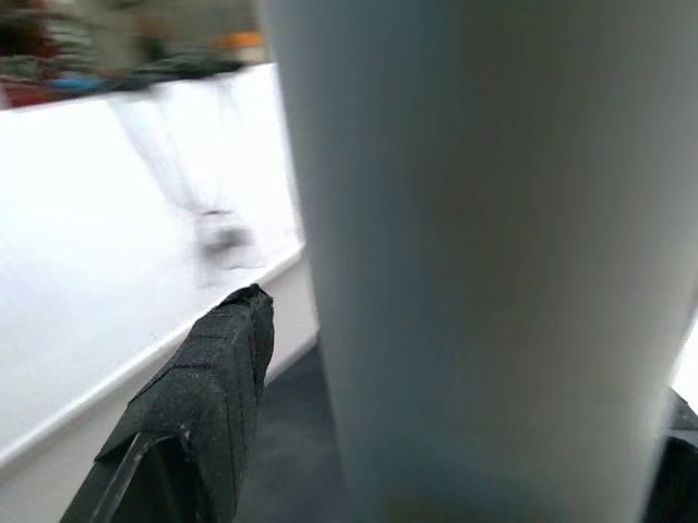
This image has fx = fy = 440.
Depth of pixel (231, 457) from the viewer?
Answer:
Around 7.0 centimeters
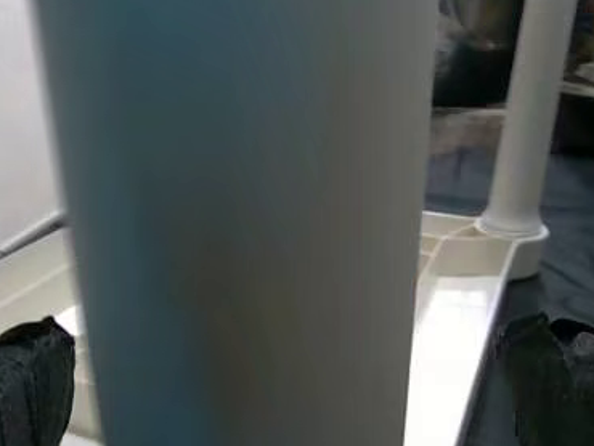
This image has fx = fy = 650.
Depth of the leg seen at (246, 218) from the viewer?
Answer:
Around 7.3 centimeters
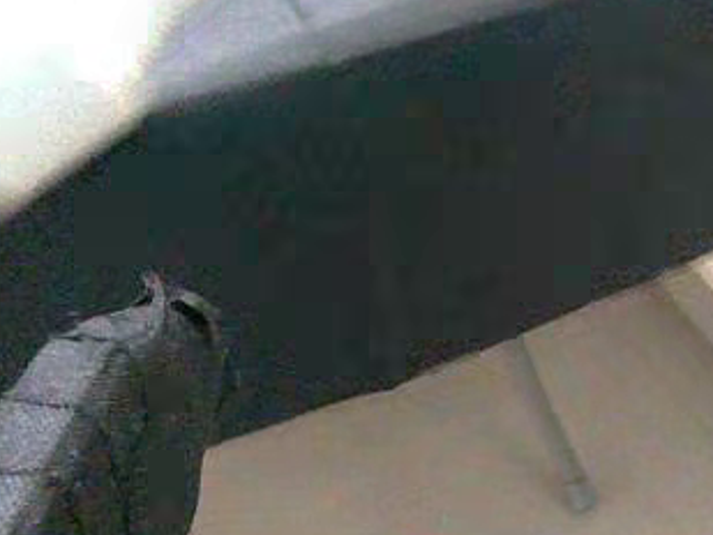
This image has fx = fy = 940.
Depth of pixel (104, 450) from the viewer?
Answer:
Around 7.6 centimeters
